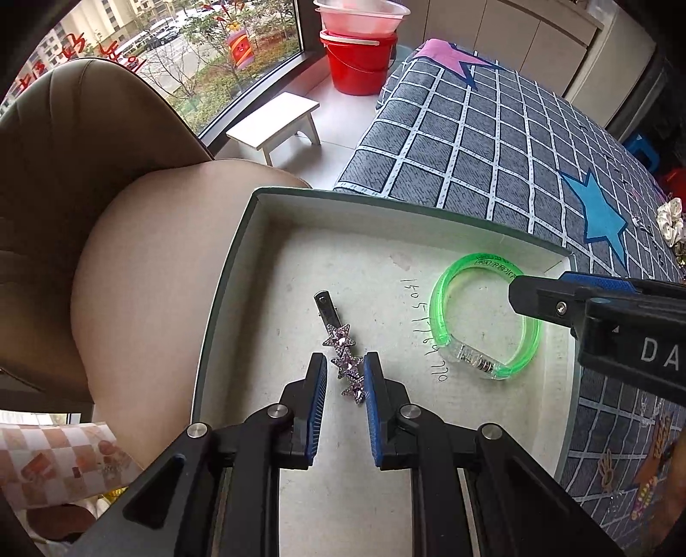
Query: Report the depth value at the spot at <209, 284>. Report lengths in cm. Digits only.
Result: 29.3
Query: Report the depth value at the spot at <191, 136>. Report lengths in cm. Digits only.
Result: 33.0
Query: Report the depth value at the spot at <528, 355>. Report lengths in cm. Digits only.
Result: 13.0
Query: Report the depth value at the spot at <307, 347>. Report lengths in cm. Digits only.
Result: 14.7
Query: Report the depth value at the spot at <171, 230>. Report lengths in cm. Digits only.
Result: 31.9
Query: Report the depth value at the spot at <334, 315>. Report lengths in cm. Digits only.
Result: 14.4
